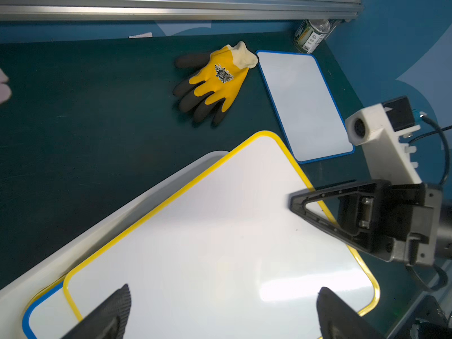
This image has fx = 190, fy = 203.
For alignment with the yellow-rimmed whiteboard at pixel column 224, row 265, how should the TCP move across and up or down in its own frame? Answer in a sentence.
The alignment correction needed for the yellow-rimmed whiteboard at pixel column 224, row 265 in gripper coordinates is 0.2 cm right and 9.8 cm down.
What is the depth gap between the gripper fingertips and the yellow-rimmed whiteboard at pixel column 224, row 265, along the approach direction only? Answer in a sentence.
The forward distance from the fingertips along the gripper's axis to the yellow-rimmed whiteboard at pixel column 224, row 265 is 9.3 cm.
